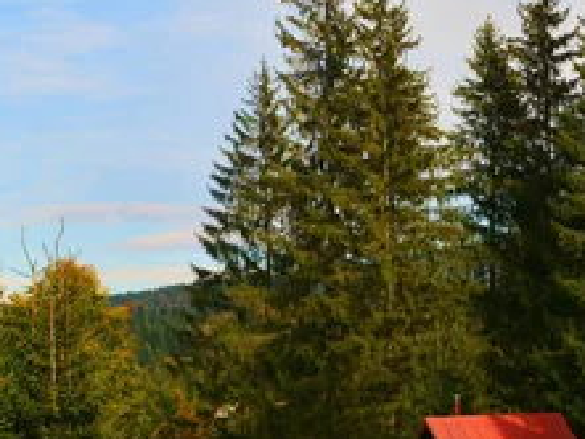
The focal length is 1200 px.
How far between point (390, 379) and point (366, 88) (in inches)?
358

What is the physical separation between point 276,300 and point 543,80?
11.5 m

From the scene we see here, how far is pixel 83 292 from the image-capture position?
16.5 metres

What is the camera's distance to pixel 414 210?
37960 millimetres

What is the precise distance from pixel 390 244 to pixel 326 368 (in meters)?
4.30

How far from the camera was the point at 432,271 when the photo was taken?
37.8 meters

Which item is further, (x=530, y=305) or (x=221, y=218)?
(x=221, y=218)

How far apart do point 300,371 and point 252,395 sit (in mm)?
1687

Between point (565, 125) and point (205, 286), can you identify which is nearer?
point (565, 125)

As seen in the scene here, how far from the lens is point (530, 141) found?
39.6 metres

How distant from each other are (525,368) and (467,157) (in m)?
7.42

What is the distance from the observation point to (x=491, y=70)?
40601 millimetres

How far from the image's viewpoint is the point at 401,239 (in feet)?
123

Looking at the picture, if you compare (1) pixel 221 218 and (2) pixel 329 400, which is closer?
(2) pixel 329 400

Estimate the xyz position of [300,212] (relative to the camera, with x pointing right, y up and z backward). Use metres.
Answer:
(0.27, 0.21, -39.25)

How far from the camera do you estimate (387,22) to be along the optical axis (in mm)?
38536

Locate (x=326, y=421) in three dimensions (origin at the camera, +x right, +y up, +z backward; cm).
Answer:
(105, -617, -3647)

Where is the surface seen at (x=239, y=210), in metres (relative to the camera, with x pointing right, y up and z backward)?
(-1.92, 0.33, -44.25)

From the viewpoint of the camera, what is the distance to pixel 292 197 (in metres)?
39.0

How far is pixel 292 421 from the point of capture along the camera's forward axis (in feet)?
121

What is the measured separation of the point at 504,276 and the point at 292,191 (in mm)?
7592
